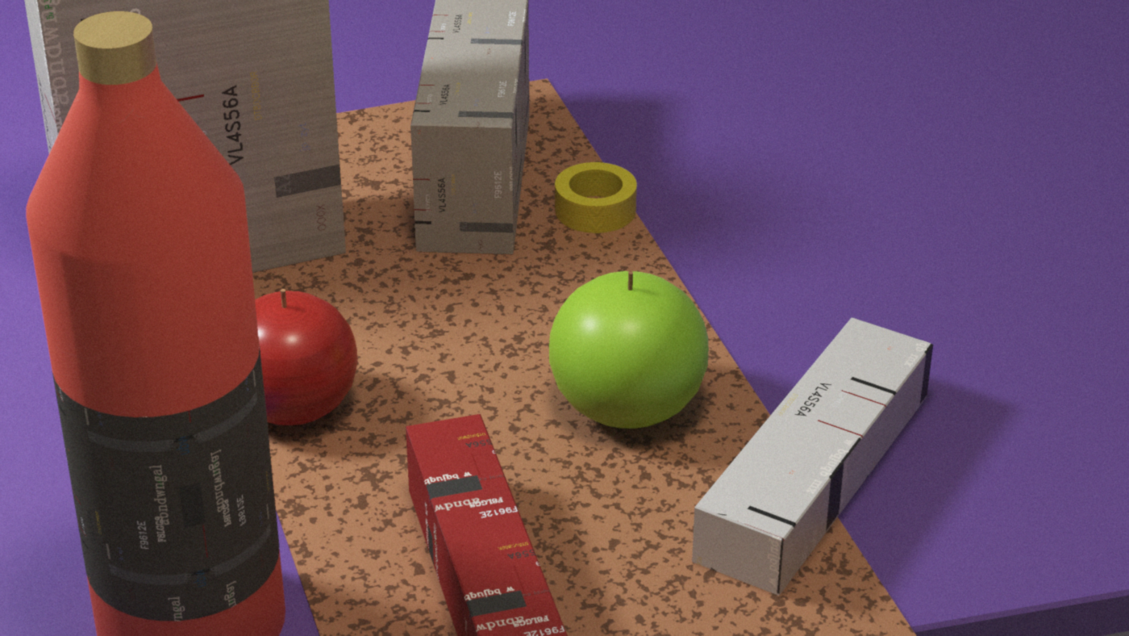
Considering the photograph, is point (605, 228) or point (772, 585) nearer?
point (772, 585)

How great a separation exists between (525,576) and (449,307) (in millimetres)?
277

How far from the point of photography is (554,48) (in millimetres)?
1476

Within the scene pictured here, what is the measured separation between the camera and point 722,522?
3.388 ft

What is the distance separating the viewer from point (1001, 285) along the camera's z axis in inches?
49.26

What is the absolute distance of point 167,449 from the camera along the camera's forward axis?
0.914 meters

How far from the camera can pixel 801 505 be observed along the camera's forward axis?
1.037 meters

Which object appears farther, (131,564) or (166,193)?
(131,564)

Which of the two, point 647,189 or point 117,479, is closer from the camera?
point 117,479

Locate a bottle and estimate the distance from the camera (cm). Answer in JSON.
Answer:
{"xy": [156, 353], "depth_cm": 88.5}

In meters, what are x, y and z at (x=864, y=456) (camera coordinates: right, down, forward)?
(0.150, 0.069, 1.094)

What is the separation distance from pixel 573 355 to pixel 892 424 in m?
0.168

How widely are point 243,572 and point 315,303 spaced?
0.195 m

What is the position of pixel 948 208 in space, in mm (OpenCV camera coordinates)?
(231, -66, 1316)

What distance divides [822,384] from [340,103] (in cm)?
44.4

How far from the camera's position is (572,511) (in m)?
1.088

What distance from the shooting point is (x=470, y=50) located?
129.2 centimetres

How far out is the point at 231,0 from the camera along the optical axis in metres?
1.155
